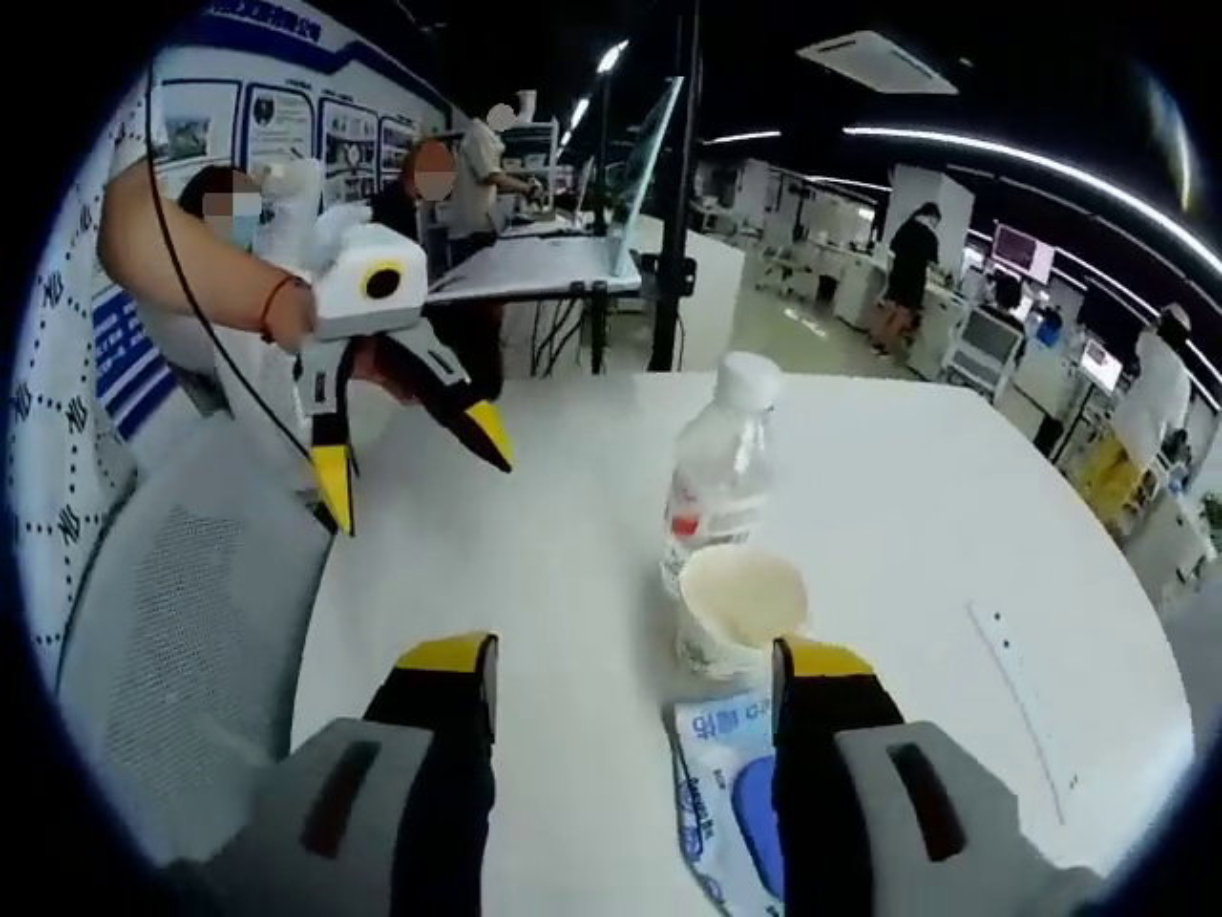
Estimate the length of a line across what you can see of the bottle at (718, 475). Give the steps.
True size: about 5.3 cm
Opposite edges: (677, 468), (771, 485)
Size in the image = sqrt((771 - 677)^2 + (485 - 468)^2) = 96 px
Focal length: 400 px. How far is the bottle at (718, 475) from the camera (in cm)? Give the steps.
Depth = focal length * true size / size in the image = 400 * 5.3 / 96 = 22.1 cm
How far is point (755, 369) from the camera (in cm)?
18.6
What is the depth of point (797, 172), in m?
4.008
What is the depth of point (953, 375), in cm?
203.5
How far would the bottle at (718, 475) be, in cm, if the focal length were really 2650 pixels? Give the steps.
Depth = focal length * true size / size in the image = 2650 * 5.3 / 96 = 146.3 cm
